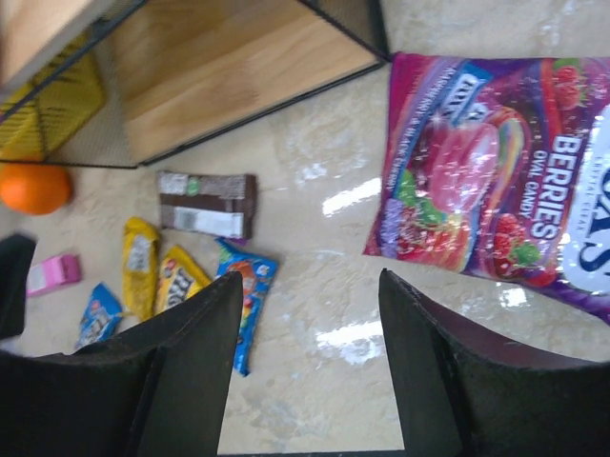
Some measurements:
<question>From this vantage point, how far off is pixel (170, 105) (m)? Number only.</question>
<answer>0.353</answer>
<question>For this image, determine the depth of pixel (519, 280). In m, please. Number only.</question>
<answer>0.206</answer>
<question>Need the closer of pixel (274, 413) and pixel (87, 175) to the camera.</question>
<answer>pixel (274, 413)</answer>
